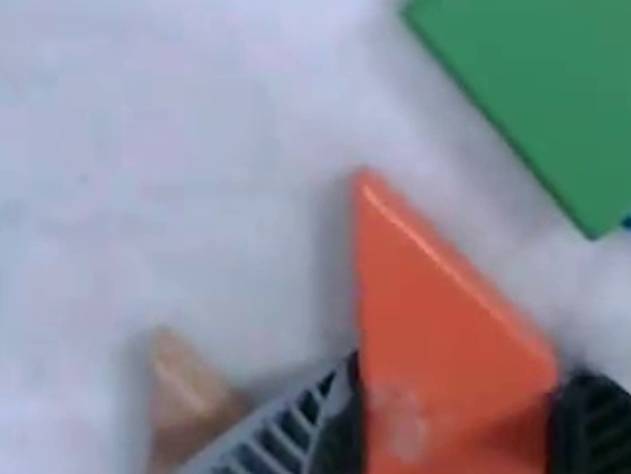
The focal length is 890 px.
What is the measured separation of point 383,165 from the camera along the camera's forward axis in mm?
111

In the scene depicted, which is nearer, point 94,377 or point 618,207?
point 618,207

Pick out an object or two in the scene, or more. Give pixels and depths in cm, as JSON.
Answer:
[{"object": "orange wooden parallelogram", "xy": [429, 284], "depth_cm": 10.6}]

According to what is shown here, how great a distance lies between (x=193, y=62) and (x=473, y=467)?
0.202 ft

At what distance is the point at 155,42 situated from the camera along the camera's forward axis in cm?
10.9

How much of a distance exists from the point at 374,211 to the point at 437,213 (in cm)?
1.0

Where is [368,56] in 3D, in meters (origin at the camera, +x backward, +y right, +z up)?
(-0.107, 0.006, 0.022)

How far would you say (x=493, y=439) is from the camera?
0.369 feet

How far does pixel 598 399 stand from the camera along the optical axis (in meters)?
0.107

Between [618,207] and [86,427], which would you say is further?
[86,427]

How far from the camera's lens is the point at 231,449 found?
10.2 centimetres

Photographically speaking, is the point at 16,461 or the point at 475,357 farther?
the point at 16,461

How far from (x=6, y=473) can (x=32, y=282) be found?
1.12 inches

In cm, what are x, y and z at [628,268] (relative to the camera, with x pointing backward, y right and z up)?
(-11.3, 4.1, -0.4)

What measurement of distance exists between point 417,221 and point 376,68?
19 mm

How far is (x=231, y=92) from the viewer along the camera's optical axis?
0.110 meters

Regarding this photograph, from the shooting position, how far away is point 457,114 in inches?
4.27

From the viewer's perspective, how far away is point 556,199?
0.103m
